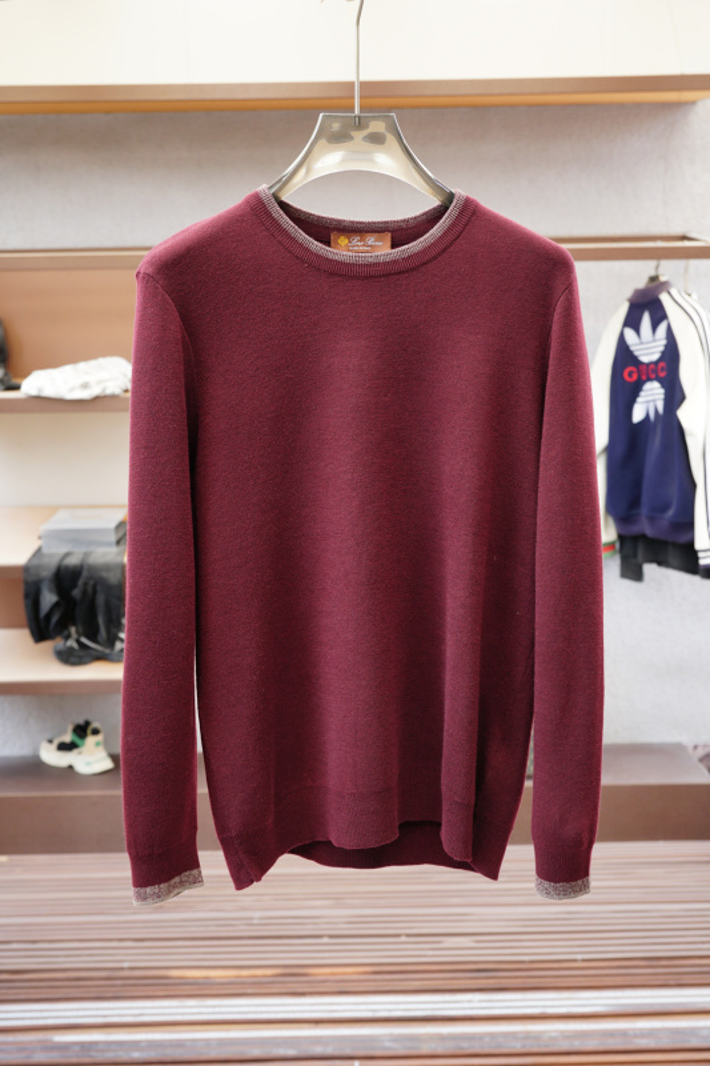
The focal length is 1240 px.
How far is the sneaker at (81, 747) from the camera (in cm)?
385.0
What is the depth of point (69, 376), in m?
3.18
